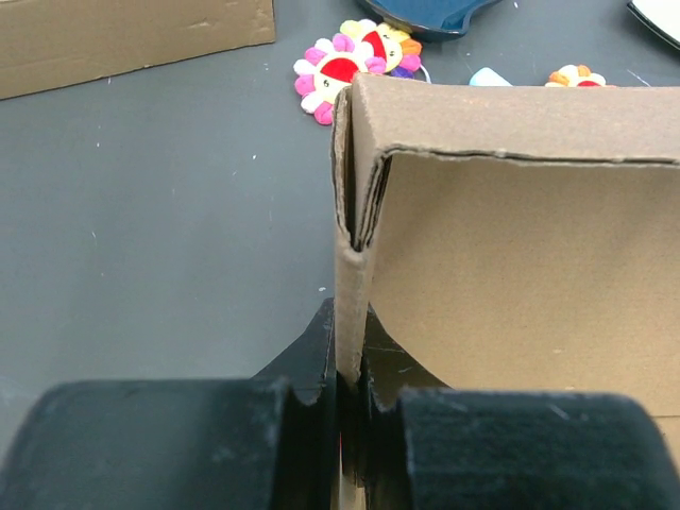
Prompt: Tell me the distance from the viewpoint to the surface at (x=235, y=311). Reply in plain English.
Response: Close to 24cm.

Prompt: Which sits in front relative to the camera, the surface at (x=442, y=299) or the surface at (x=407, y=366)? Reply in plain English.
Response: Looks like the surface at (x=407, y=366).

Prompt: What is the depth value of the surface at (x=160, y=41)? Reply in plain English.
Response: 30cm from the camera.

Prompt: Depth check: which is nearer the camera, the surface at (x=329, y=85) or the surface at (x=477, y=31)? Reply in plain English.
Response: The nearer one is the surface at (x=329, y=85).

